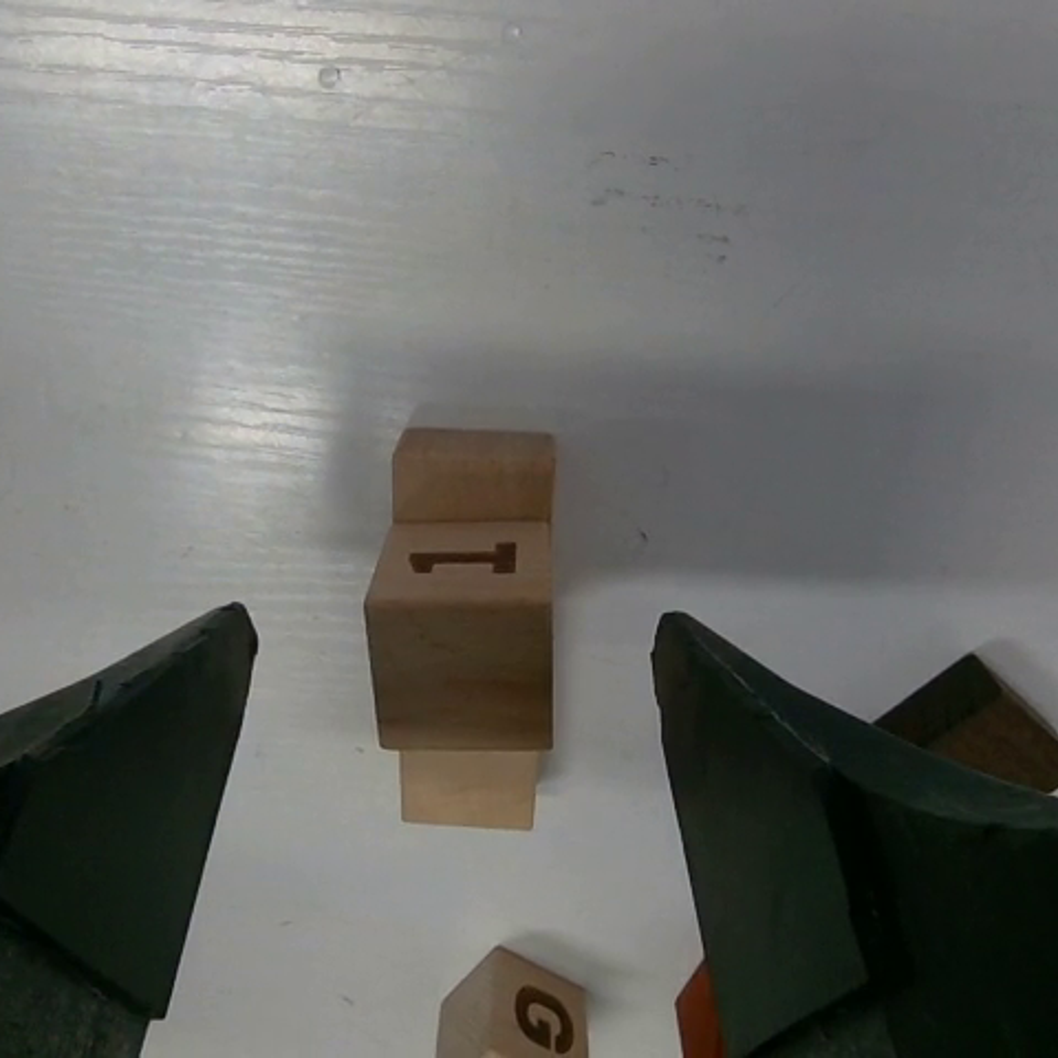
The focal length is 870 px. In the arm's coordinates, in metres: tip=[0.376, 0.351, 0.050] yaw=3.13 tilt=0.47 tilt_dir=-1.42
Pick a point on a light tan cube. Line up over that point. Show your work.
Light tan cube: pixel (510, 1012)
Where the gripper would land: (449, 631)
Error right in the image ~ 0.011 m
Error up in the image ~ -0.122 m
Image right, in the arm's axes = (cos(yaw), sin(yaw)) = (cos(3.13), sin(3.13)) = (-1.000, 0.012)
Image up, in the arm's axes = (-sin(yaw), cos(yaw)) = (-0.012, -1.000)
Move = error right * image right + error up * image up = 0.011 * (-1.000, 0.012) + (-0.122) * (-0.012, -1.000) = (-0.010, 0.122) m
Goal = tip + move = (0.376, 0.351) + (-0.010, 0.122) = (0.366, 0.473) m
Length of the move = sqrt((-0.010)**2 + 0.122**2) = 0.122 m
Lined up to begin with (within 0.02 m)? 0.122 >= 0.02, so no
